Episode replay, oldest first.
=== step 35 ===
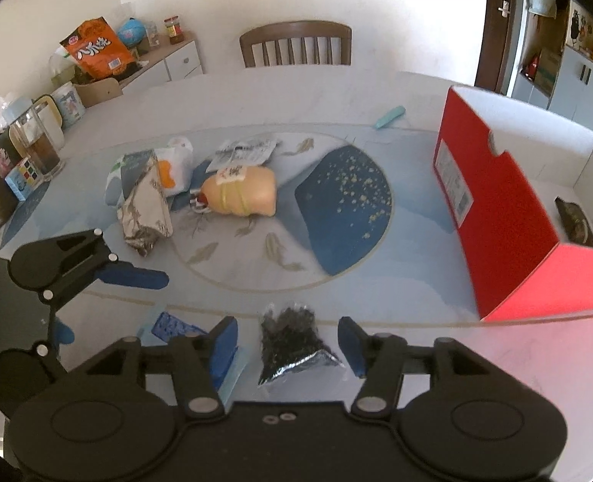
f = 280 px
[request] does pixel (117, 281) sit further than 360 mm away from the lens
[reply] no
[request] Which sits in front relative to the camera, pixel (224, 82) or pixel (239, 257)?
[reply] pixel (239, 257)
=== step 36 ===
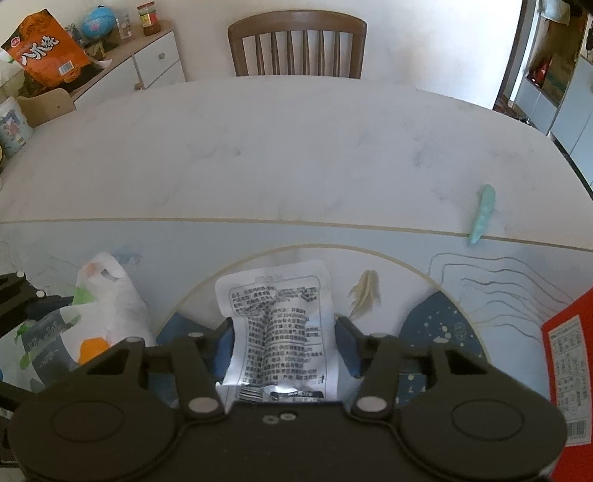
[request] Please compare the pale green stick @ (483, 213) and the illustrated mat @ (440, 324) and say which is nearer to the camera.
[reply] illustrated mat
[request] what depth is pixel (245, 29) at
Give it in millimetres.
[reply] 700
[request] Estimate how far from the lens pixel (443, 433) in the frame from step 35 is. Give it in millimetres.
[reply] 39
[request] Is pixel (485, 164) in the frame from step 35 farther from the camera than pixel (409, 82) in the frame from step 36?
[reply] no
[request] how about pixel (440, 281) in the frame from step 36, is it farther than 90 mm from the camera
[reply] yes
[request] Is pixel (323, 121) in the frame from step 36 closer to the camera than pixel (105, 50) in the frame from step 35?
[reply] yes
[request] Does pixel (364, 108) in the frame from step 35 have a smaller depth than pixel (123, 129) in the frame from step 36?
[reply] no
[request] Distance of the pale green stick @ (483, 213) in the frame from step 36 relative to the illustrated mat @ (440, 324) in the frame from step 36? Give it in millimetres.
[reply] 121
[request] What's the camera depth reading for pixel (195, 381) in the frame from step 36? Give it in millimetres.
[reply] 63
